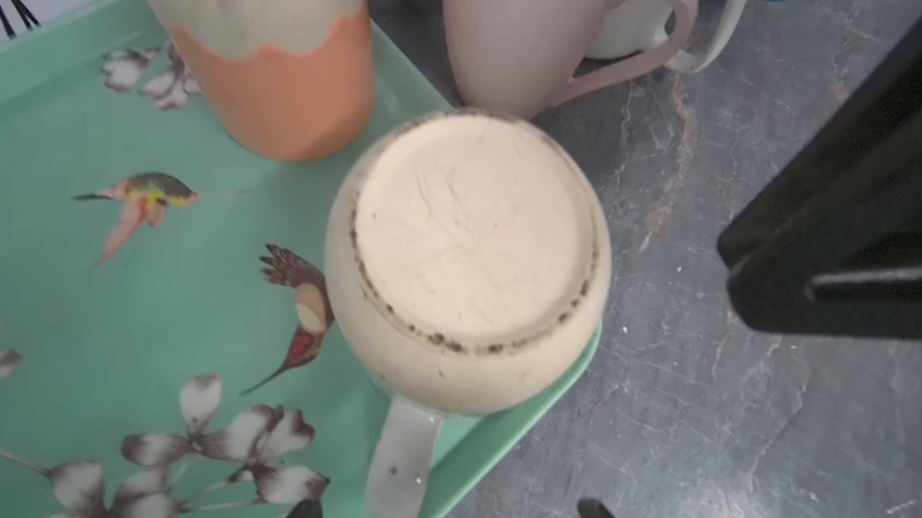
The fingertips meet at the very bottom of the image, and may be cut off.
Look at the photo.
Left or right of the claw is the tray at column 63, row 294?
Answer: left
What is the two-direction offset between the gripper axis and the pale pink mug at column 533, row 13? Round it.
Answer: right by 1 in / up by 4 in
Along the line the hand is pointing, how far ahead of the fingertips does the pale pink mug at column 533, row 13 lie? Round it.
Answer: 5 in
